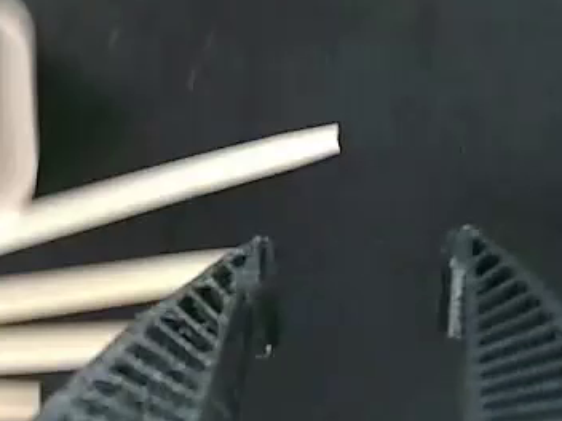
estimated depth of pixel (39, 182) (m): 0.22
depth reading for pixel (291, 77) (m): 0.23
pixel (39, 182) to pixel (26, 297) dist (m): 0.03
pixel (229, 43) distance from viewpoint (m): 0.23
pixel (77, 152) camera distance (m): 0.23
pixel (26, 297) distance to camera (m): 0.22
